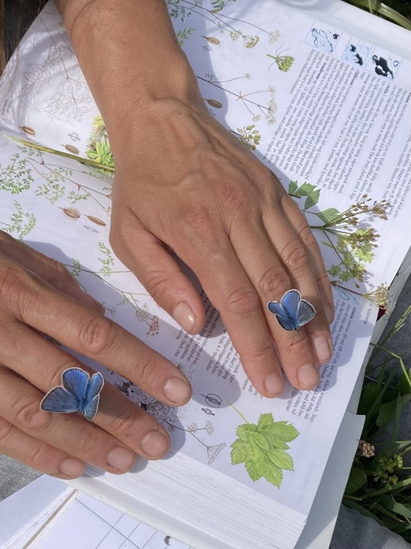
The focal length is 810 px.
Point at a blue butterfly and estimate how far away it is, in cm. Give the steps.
Pixel: (75, 394)
Opposite edges: (40, 406), (103, 383)
Apparent size = √((103 - 40)² + (406 - 383)²) = 67 px
True size ≈ 3.2 cm
Depth = focal length × true size / apparent size = 810 × 3.2 / 67 = 38.7 cm
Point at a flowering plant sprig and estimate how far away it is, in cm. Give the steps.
Pixel: (347, 236)
Opposite edges: (309, 183), (385, 307)
Apparent size = √((385 - 309)² + (307 - 183)²) = 145 px
True size ≈ 8.9 cm
Depth = focal length × true size / apparent size = 810 × 8.9 / 145 = 49.7 cm
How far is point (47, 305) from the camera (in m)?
0.42
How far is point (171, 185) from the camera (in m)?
0.45
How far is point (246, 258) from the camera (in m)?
0.44
